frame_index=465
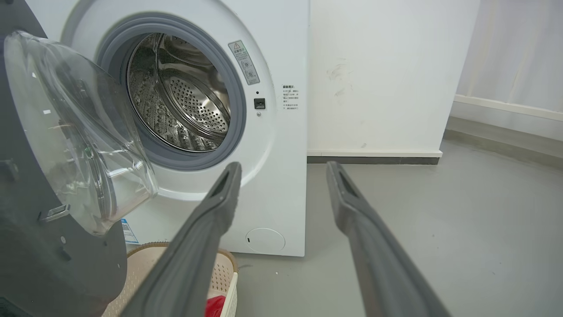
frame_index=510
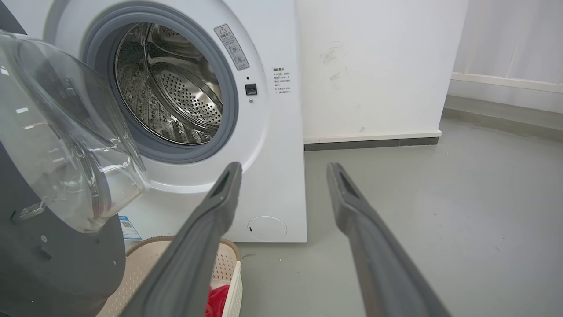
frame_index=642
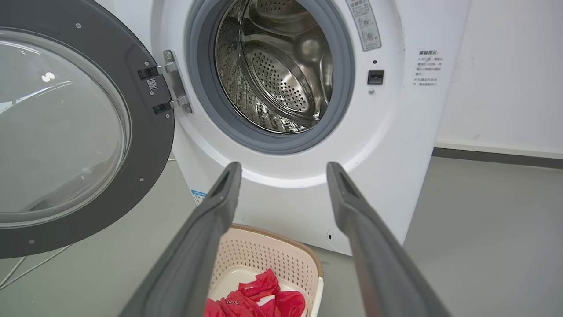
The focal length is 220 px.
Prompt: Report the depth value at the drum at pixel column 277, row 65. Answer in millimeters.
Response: 770 millimetres.

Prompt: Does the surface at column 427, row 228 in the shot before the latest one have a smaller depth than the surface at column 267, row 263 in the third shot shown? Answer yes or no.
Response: No.

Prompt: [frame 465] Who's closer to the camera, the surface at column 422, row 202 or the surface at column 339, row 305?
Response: The surface at column 339, row 305.

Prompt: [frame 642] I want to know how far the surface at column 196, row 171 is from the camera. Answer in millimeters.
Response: 622 millimetres.

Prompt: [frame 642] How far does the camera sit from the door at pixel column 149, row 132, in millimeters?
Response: 460 millimetres.

